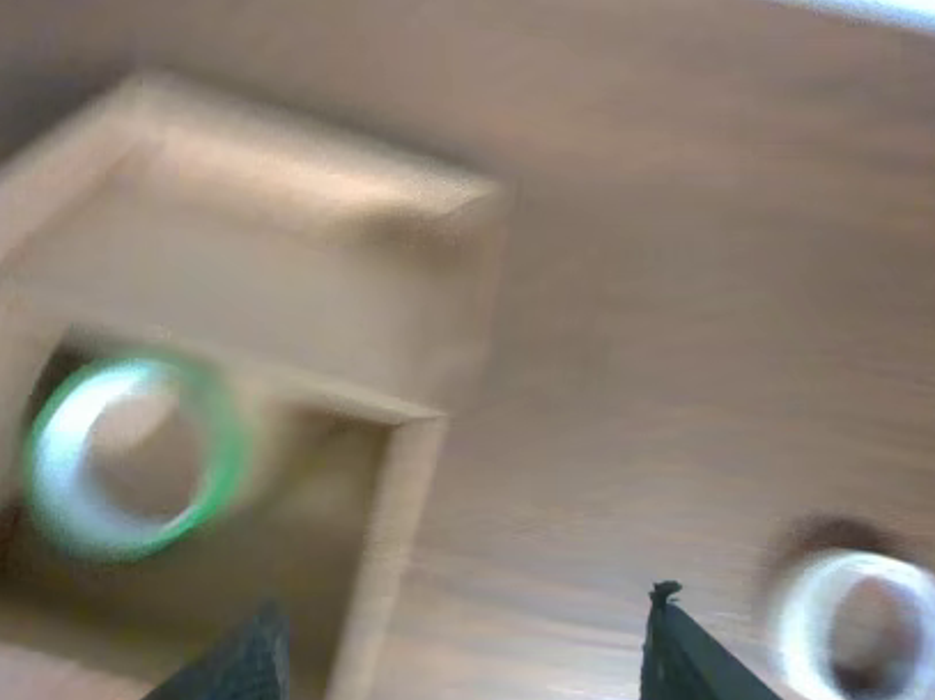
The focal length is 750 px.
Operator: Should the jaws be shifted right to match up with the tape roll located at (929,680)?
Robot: yep
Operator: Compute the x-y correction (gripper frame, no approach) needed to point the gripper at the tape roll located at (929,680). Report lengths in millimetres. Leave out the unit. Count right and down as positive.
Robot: [263, 268]
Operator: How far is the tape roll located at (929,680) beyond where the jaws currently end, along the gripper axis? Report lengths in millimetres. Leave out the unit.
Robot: 239
